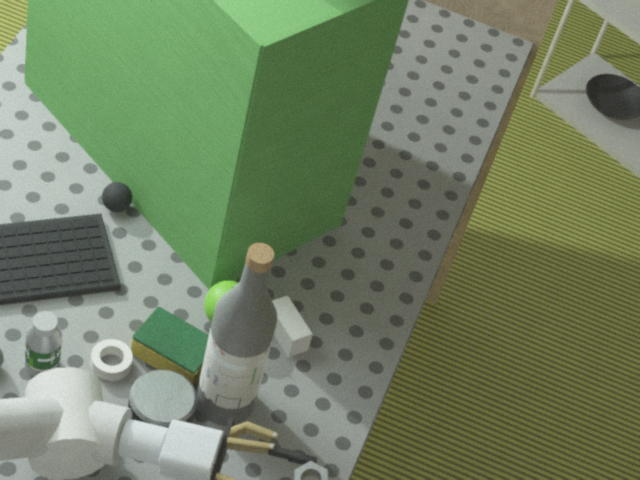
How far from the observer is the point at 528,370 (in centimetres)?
289.3

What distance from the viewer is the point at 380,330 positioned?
1960mm

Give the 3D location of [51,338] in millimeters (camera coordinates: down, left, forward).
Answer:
(122, 331, 1758)

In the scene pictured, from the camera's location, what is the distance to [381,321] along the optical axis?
1971 mm

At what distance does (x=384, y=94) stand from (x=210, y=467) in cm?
83.6

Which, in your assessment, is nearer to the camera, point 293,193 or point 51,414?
point 51,414

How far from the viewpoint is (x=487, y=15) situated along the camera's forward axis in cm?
241.9

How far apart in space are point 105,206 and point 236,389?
388 millimetres

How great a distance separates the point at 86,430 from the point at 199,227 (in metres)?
0.36

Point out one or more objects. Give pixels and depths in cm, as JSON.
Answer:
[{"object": "sponge", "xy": [171, 344], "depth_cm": 183.2}]

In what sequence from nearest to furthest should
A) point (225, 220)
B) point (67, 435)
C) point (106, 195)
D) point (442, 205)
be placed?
point (67, 435), point (225, 220), point (106, 195), point (442, 205)

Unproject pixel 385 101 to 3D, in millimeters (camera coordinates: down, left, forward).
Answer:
(-220, -104, 2262)

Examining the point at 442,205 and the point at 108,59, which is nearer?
the point at 108,59

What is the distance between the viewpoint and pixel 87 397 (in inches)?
65.91

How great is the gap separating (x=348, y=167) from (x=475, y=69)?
0.48m

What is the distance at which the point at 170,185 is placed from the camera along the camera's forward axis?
1914 millimetres

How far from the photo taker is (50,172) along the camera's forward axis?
2.04m

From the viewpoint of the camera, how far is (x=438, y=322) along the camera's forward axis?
2.93 metres
